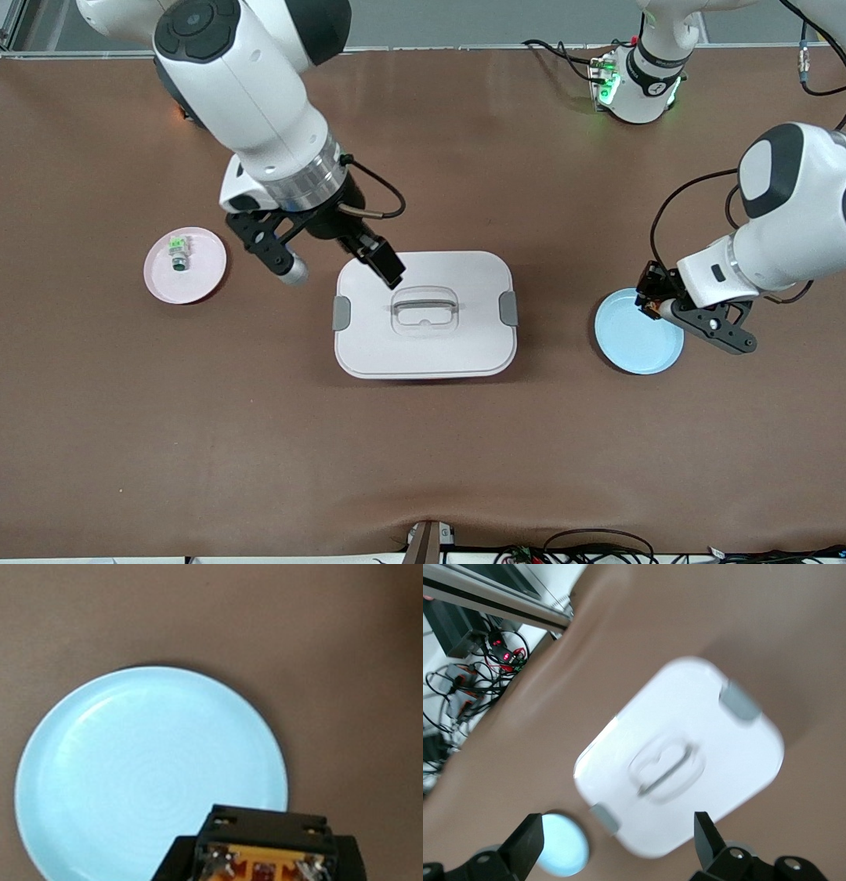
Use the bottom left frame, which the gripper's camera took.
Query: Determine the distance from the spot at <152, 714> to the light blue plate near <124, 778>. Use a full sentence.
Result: The 3D distance between the spot at <152, 714> and the light blue plate near <124, 778> comes to 5 centimetres.
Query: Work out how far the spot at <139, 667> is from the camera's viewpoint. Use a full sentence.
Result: The distance between the lens and the spot at <139, 667> is 38 centimetres.
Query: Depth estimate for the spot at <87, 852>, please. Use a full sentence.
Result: The spot at <87, 852> appears at a camera distance of 41 centimetres.
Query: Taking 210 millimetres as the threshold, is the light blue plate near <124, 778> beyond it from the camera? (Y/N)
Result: Y.
